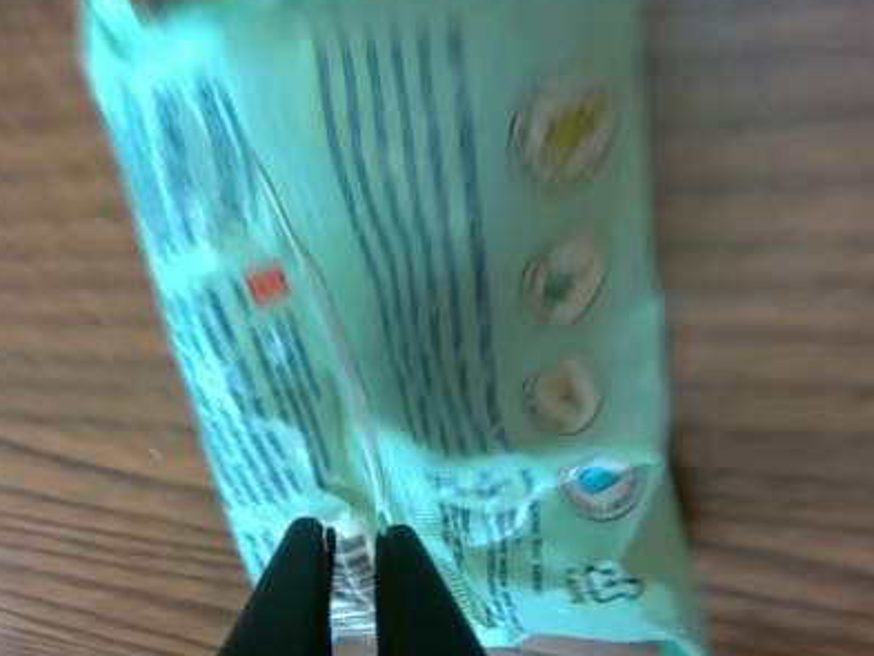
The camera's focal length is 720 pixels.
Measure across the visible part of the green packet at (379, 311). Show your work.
True size ≈ 8.5 cm
Edge pixels: (170, 333), (656, 283)
Size in the image = sqrt((656 - 170)^2 + (333 - 283)^2) = 489 px
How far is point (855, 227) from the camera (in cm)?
10.6
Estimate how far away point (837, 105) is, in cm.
10.2
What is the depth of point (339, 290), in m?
0.122
